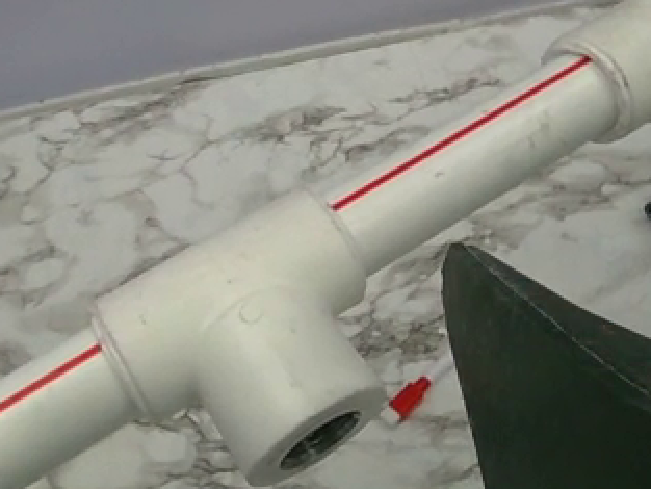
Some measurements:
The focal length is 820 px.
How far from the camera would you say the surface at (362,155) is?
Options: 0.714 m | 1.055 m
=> 0.714 m
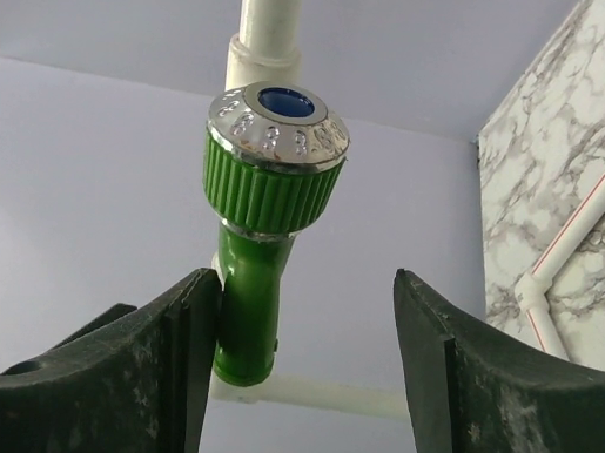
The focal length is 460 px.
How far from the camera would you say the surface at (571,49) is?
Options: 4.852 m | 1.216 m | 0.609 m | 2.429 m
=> 0.609 m
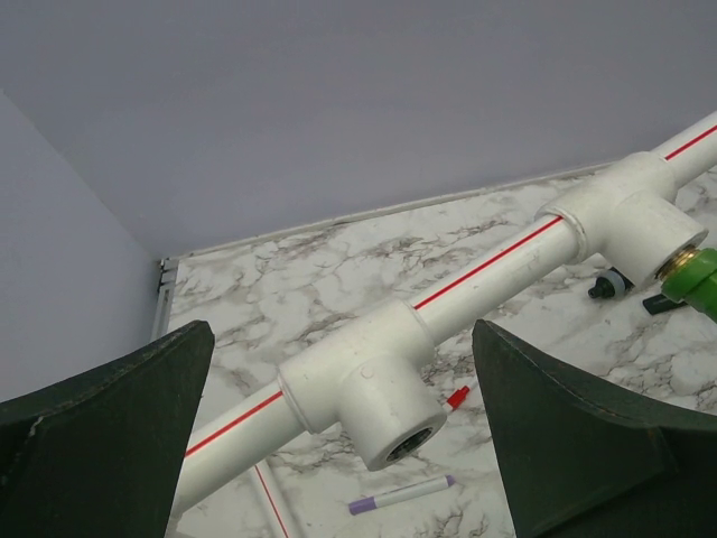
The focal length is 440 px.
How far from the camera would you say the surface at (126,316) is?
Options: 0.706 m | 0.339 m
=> 0.706 m
